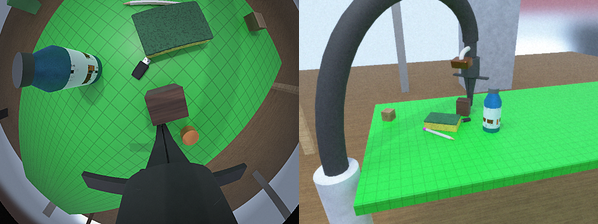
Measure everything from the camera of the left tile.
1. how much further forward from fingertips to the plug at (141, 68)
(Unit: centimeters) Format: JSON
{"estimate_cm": 0.6}
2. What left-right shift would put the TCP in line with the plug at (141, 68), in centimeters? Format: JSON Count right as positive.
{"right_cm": -3.0}
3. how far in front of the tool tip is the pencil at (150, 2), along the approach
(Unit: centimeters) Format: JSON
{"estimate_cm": 0.7}
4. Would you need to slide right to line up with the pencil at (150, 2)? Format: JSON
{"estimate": false}
